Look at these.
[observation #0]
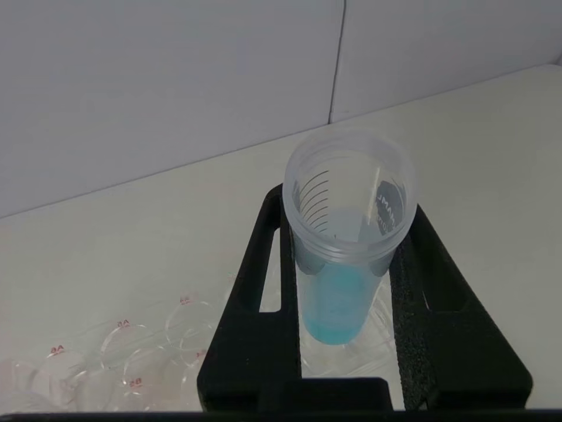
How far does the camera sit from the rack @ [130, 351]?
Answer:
300 millimeters.
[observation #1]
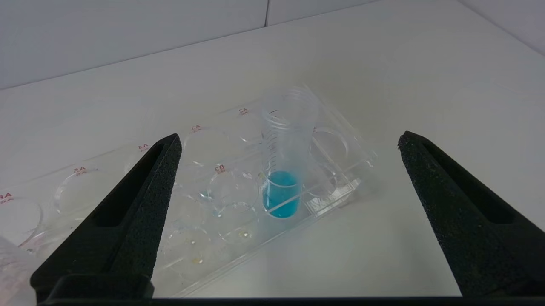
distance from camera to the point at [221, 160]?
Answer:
264 millimeters.
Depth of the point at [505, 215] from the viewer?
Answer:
75 millimeters.
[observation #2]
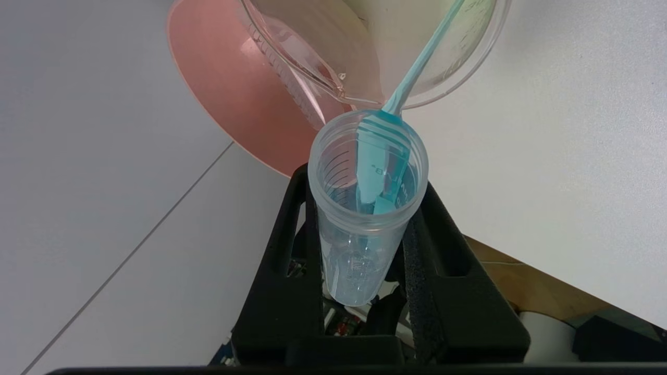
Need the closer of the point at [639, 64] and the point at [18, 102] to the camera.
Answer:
The point at [639, 64].
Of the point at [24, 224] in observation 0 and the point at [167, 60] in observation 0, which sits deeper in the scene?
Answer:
The point at [24, 224] in observation 0.
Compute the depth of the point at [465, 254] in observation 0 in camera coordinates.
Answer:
353 millimeters.
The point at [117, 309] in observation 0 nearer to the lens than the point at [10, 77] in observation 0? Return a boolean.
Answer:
False
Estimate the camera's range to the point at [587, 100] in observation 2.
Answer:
180 millimeters.
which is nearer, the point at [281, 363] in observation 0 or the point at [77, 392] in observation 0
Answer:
The point at [281, 363] in observation 0.
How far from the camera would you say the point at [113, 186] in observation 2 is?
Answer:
300 millimeters.
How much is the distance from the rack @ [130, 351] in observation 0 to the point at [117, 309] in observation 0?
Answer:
39 millimeters.
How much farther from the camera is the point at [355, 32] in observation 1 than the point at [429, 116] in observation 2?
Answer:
169 millimeters.
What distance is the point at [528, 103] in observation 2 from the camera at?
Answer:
200 millimeters.
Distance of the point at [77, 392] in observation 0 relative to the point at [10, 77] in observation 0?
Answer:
229 millimeters.
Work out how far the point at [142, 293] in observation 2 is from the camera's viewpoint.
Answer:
387 millimeters.
